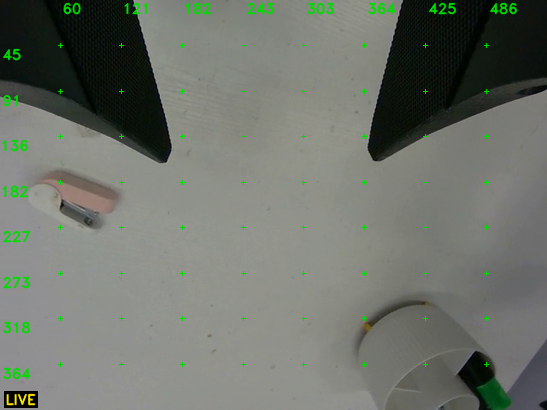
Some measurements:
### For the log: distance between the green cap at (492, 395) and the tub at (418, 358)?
About 11.3 cm.

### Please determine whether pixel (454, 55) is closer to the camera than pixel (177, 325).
Yes.

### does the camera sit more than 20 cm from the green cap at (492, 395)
Yes.

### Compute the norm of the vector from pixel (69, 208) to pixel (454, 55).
About 31.4 cm.

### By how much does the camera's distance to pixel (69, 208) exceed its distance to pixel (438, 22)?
About 20.8 cm.

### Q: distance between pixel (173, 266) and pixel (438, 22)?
About 33.5 cm.

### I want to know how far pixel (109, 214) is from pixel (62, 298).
About 11.4 cm.

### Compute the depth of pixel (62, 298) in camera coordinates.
About 35.4 cm.

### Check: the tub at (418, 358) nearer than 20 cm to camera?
No.

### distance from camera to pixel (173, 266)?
About 36.5 cm.

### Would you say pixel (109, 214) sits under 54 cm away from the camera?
Yes.

